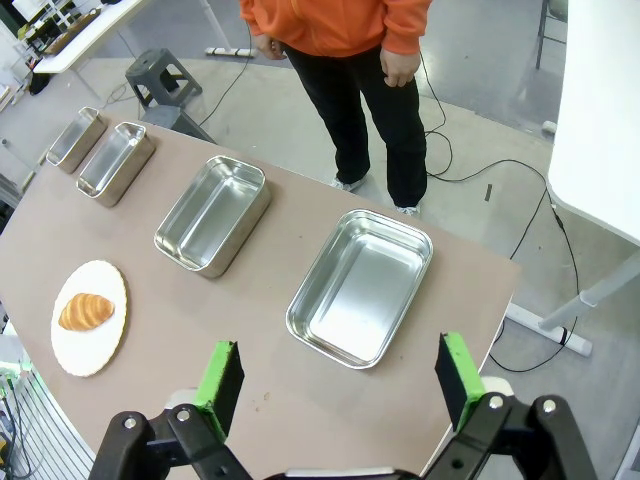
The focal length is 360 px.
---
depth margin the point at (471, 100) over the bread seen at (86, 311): 45.0 in
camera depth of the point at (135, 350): 20.3 in
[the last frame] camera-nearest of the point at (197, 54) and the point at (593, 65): The point at (593, 65)
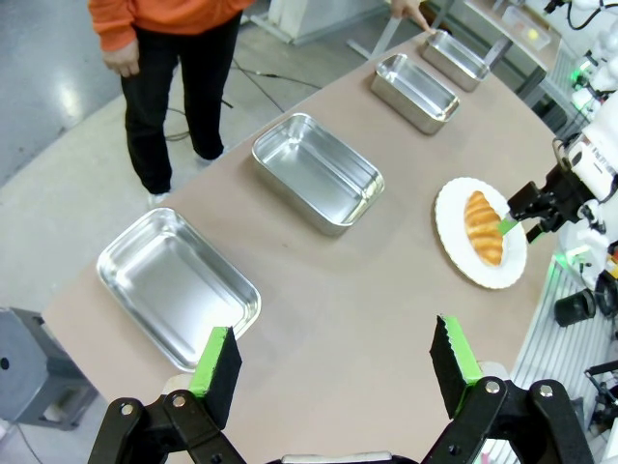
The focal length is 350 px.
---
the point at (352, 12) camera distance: 87.0 in
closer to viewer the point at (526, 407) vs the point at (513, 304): The point at (526, 407)
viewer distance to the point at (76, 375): 31.4 in
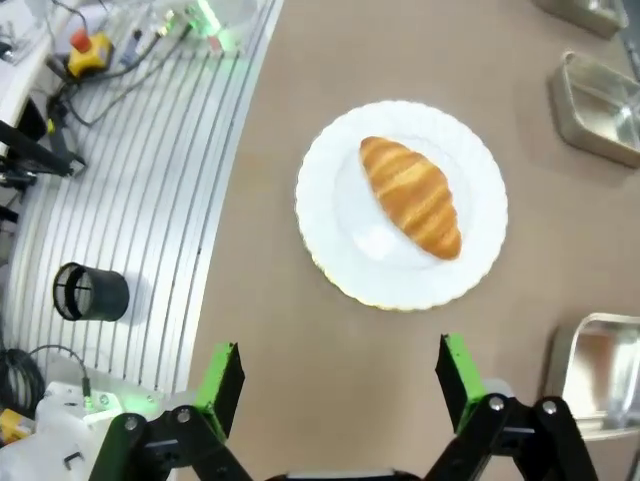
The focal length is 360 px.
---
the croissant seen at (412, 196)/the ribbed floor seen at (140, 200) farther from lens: The ribbed floor
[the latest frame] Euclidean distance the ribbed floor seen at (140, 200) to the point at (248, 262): 11.5 in
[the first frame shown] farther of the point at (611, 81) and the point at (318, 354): The point at (611, 81)
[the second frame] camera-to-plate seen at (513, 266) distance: 22.9 in
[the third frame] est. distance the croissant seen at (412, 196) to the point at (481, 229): 3.5 in
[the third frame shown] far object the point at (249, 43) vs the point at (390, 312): The point at (249, 43)
